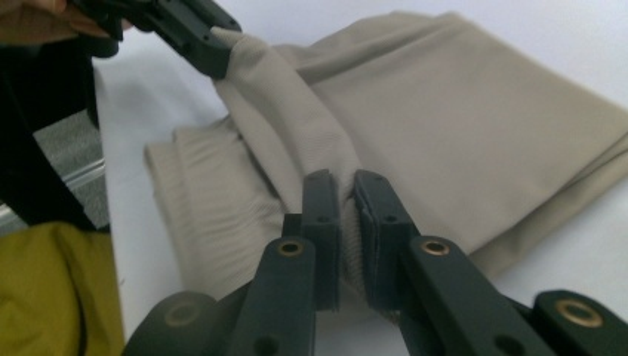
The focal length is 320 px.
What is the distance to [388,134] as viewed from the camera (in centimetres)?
17.6

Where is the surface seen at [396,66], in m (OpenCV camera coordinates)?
(0.053, -0.071, 0.204)

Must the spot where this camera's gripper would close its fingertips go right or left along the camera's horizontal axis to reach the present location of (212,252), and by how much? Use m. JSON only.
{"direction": "left", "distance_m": 0.051}

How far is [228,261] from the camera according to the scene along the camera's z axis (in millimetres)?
129

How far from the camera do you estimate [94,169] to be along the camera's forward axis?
1.251 m

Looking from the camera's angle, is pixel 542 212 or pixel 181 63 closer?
pixel 542 212

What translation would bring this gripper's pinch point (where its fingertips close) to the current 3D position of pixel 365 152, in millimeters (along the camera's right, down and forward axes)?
(18, -20, 57)

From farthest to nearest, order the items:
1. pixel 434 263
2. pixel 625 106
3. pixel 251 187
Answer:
1. pixel 625 106
2. pixel 251 187
3. pixel 434 263

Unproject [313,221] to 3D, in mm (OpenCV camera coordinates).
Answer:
(0, 11, 77)

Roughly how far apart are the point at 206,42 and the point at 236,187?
0.240 ft

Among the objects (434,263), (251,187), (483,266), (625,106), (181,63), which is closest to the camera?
(434,263)

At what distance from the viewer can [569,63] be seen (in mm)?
211

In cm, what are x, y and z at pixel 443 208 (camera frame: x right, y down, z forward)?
(5.5, 1.3, 13.5)

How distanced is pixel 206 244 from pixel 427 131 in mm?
126

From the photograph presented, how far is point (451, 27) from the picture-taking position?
21.6 centimetres

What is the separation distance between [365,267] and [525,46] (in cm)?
22.9

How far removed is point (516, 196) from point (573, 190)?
31 mm

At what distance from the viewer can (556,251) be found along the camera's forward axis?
136 mm

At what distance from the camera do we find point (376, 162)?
16.5 cm

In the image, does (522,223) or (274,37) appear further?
(274,37)

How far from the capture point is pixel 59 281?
0.263 m

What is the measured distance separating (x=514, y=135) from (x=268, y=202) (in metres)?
0.131

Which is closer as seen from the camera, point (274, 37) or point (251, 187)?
point (251, 187)

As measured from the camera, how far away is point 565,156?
147mm

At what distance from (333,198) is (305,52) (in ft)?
0.524

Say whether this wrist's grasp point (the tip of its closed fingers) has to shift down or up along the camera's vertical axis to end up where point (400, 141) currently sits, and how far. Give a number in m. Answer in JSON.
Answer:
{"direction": "up", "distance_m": 0.026}

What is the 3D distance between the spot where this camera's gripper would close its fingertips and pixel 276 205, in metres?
0.037
